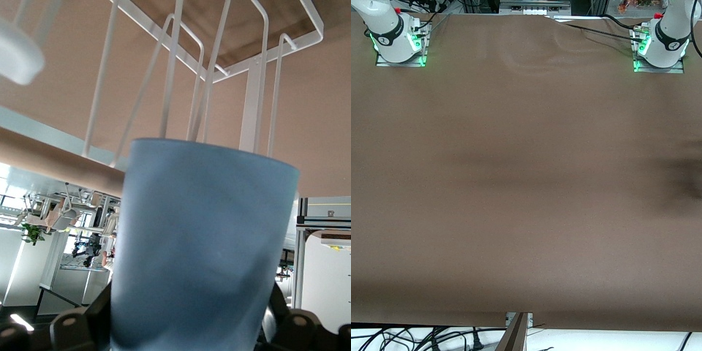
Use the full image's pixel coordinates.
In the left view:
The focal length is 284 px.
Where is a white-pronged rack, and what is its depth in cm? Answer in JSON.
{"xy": [253, 95], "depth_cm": 26.3}
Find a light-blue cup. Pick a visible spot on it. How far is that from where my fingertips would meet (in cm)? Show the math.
Where the fingertips would meet: at (194, 285), depth ≈ 16.4 cm
Light-blue cup: at (198, 255), depth ≈ 9.7 cm
Forward = object depth - fingertip depth = 9.7 - 16.4 = -6.7 cm
Right of the fingertips ≈ 0.6 cm
Down from the fingertips ≈ -3.6 cm
Total distance = √(forward² + right² + down²) = √((-6.7)² + 0.6² + (-3.6)²) = 7.6 cm
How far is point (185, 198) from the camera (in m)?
0.095
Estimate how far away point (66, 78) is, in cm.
36.8
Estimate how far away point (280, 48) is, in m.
0.234
